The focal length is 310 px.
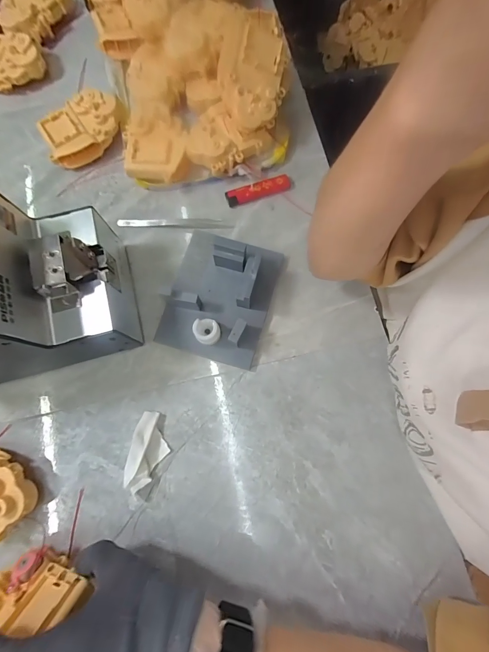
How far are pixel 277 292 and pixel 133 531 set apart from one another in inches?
11.01

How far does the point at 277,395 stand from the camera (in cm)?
33.0

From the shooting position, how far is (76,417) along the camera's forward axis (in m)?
0.331

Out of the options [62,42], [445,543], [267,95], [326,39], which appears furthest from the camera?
[326,39]

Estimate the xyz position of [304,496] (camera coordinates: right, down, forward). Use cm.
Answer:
(5.9, 16.7, 31.0)

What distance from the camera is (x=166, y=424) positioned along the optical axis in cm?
32.7

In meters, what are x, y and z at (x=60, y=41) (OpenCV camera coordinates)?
(-0.260, -0.403, 0.439)

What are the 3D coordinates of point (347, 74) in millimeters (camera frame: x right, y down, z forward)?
(170, -415, 510)

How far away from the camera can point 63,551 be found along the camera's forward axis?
301 mm

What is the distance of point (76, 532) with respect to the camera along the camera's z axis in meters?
0.306

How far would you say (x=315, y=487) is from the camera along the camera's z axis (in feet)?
1.022

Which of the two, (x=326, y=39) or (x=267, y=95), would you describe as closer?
(x=267, y=95)

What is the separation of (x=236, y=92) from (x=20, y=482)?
44.6cm

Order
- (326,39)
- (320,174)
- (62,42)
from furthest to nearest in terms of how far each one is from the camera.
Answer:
1. (326,39)
2. (62,42)
3. (320,174)

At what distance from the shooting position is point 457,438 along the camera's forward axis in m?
0.220

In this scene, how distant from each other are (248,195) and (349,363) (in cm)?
22.9

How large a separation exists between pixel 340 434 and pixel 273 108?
1.182 ft

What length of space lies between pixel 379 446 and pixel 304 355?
0.384 feet

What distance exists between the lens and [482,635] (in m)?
0.222

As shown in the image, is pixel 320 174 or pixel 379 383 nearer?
pixel 379 383

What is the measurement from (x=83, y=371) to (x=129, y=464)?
0.360 feet

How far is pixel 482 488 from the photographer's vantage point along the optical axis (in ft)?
0.675

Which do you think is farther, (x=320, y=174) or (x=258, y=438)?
(x=320, y=174)
